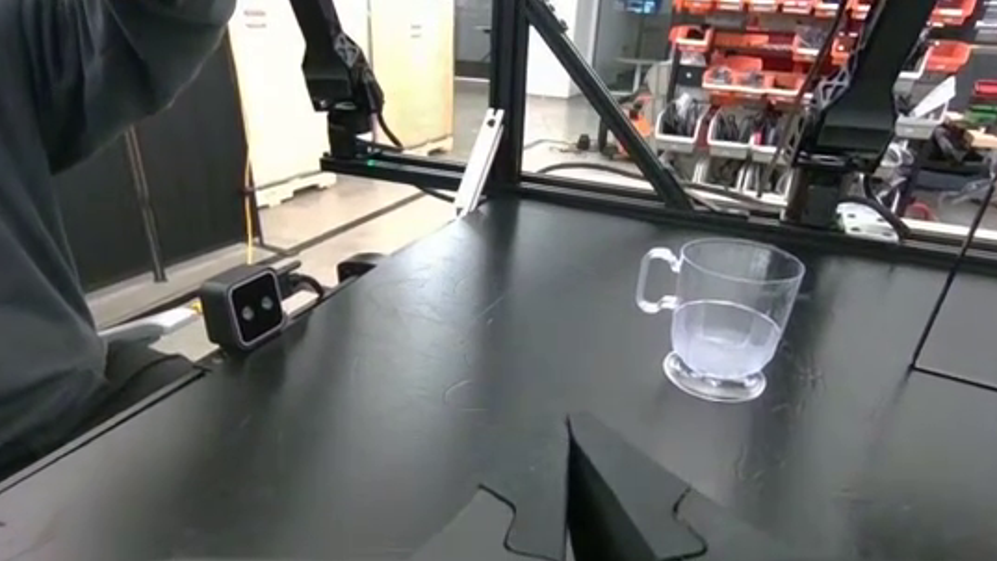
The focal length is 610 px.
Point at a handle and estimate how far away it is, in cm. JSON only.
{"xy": [660, 255], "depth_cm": 38.1}
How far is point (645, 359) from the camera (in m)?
0.418
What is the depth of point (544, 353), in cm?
41.9
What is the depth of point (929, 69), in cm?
166.9
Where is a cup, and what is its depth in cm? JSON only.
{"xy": [738, 281], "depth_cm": 34.5}
